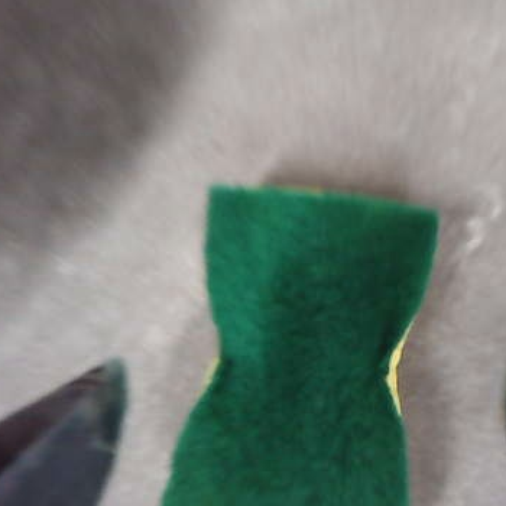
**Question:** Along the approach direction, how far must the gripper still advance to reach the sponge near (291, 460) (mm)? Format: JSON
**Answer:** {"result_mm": 39}

